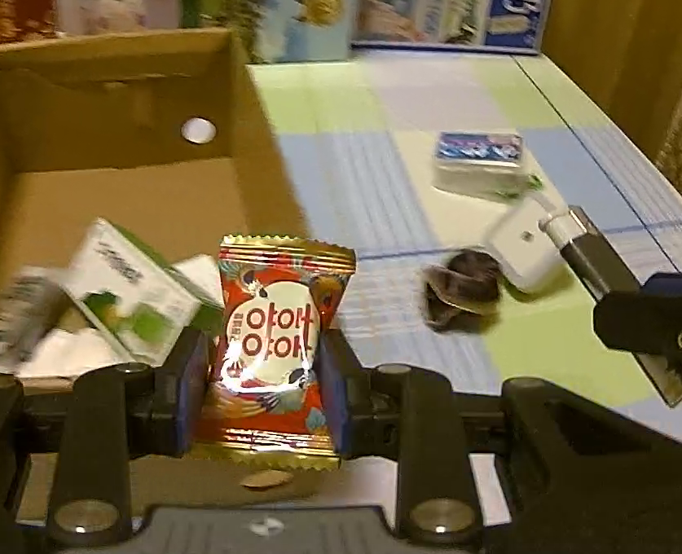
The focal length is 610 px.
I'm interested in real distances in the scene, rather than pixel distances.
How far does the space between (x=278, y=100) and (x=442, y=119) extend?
0.18 meters

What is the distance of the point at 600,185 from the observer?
584 millimetres

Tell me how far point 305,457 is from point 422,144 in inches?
19.58

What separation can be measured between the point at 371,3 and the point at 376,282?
41.9 cm

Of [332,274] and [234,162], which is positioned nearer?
[332,274]

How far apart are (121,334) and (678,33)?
1.11m

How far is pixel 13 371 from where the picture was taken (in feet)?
1.08

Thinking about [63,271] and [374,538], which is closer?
[374,538]

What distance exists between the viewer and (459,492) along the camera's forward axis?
2.80 inches

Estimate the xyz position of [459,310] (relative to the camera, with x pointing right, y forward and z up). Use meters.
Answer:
(0.082, 0.416, -0.024)

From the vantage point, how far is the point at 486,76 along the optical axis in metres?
0.73

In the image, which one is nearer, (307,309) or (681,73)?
(307,309)

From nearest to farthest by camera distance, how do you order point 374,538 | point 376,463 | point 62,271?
point 374,538 → point 376,463 → point 62,271

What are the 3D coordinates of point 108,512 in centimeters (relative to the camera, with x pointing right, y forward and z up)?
(-2.6, 6.3, -2.8)

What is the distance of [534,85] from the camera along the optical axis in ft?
2.38

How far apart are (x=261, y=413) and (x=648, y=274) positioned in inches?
18.05

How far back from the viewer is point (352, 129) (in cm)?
60.5

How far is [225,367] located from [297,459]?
3.0 centimetres

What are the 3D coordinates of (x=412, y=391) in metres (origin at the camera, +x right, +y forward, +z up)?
(0.012, 0.101, -0.019)

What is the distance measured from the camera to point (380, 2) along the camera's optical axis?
70.3cm

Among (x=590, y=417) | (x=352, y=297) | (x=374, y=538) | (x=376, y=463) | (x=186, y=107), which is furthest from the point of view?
(x=186, y=107)

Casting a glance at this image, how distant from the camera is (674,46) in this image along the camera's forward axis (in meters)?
0.99

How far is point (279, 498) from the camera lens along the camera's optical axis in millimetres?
316
